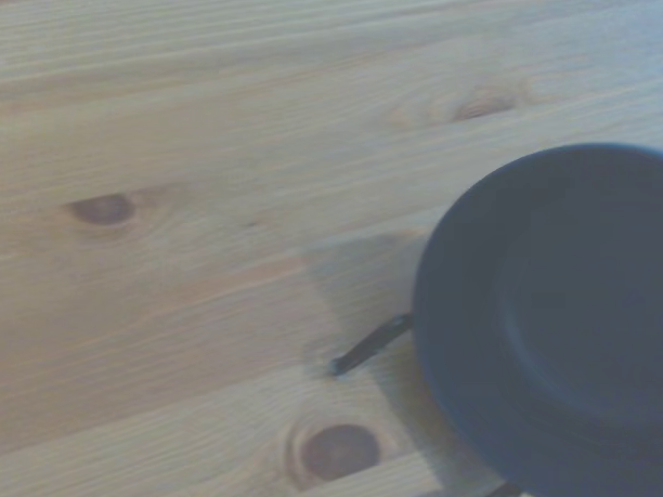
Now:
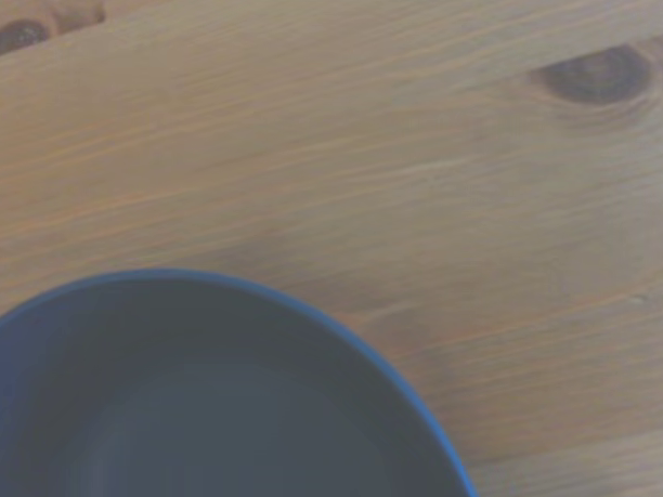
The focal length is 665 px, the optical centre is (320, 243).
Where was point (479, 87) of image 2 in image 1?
[29, 212]
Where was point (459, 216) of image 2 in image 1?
[8, 290]
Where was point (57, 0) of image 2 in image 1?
out of view
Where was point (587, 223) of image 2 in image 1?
[90, 294]
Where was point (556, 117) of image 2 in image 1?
[76, 231]
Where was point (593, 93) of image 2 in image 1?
[99, 219]
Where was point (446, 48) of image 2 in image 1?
[10, 188]
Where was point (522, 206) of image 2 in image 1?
[51, 283]
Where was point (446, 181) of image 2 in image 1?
[2, 268]
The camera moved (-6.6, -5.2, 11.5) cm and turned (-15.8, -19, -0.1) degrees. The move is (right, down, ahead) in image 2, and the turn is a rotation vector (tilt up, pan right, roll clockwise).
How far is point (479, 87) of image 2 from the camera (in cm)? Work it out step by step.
Match in image 1: (29, 212)
Lens distortion: small
Without the rotation = (29, 212) rotated by (15.8, 19, 0.1) degrees = (260, 30)
Shift in x = 260 − 479 = -219 px
Pixels from centre = 260 − 320 = -60 px
Depth = (focal length × move right − pixels from centre × move ahead) ÷ shift = (665 × (-6.6) − (-60) × 11.5) ÷ (-219) = (-4389 − (-690)) ÷ (-219) = -3699 ÷ (-219) = 16.9 cm
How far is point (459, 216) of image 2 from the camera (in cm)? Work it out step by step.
Match in image 1: (8, 290)
Lens distortion: small
Without the rotation = (8, 290) rotated by (15.8, 19, 0.1) degrees = (247, 107)
Shift in x = 247 − 459 = -212 px
Pixels from centre = 247 − 320 = -73 px
Depth = (focal length × move right − pixels from centre × move ahead) ÷ shift = (665 × (-6.6) − (-73) × 11.5) ÷ (-212) = (-4389 − (-839.5)) ÷ (-212) = -3549.5 ÷ (-212) = 16.7 cm
